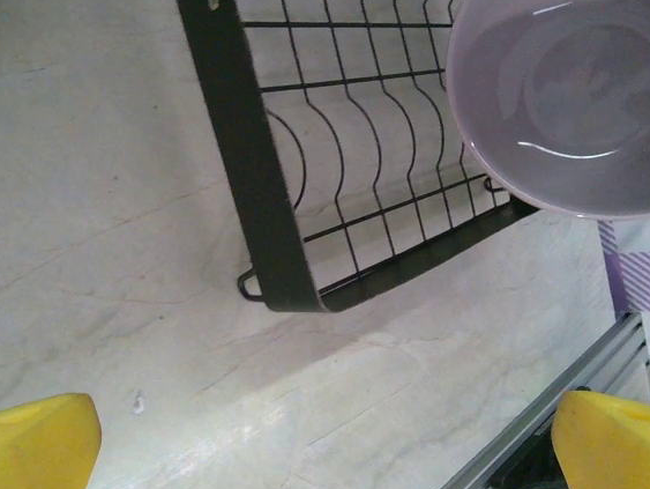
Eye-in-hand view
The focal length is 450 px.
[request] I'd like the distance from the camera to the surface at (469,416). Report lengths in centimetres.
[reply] It's 38.8 centimetres away.
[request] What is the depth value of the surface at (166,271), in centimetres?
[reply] Maybe 23.9 centimetres.
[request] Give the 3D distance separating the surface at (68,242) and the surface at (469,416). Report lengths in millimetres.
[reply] It comes to 337 millimetres.
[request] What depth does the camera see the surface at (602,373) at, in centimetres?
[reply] Approximately 55.8 centimetres.
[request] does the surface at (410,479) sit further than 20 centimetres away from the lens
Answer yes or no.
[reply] yes
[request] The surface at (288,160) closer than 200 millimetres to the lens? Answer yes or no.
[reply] no
